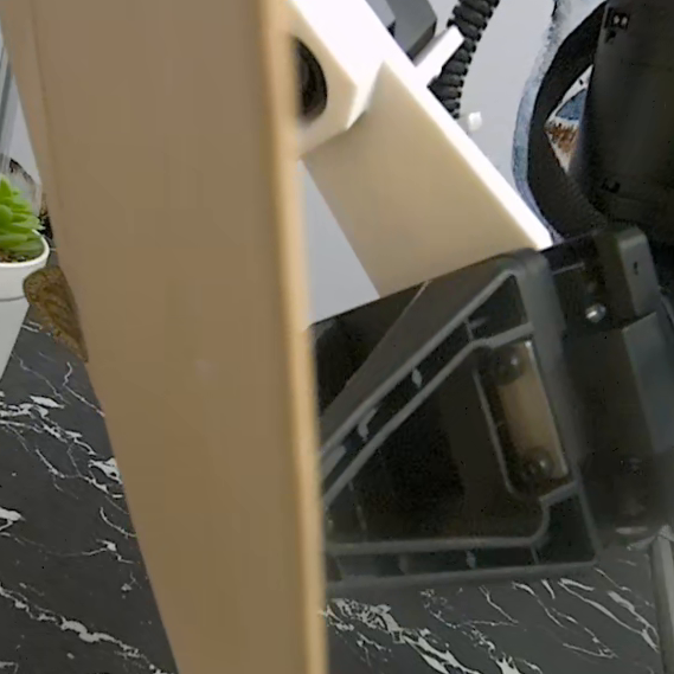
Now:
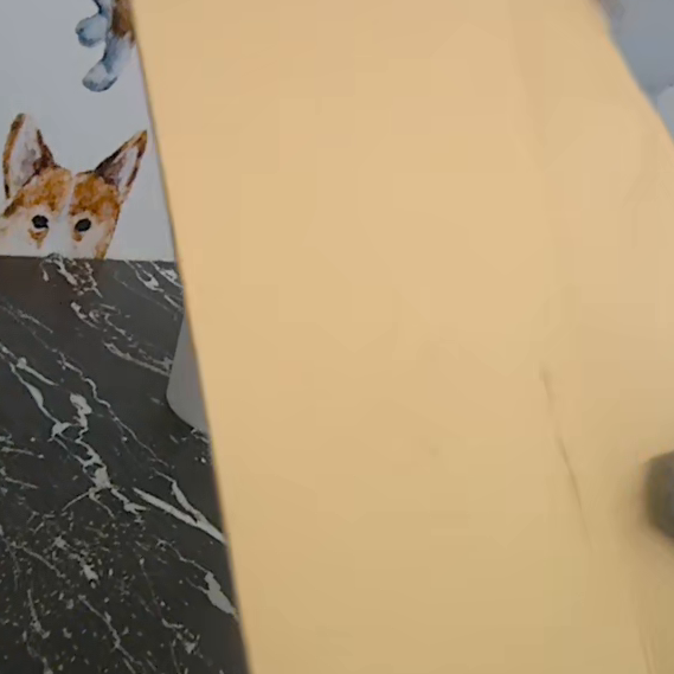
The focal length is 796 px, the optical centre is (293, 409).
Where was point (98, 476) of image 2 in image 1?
out of view
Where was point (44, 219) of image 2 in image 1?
out of view
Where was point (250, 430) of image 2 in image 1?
moved
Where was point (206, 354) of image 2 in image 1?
moved
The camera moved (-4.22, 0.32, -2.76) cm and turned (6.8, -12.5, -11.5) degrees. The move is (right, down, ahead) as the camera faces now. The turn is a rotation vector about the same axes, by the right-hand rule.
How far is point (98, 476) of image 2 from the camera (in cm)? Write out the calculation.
In image 1: out of view, so can't triangulate
Depth ≈ 45.0 cm
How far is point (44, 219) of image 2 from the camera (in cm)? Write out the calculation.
In image 1: out of view, so can't triangulate
Depth ≈ 68.2 cm
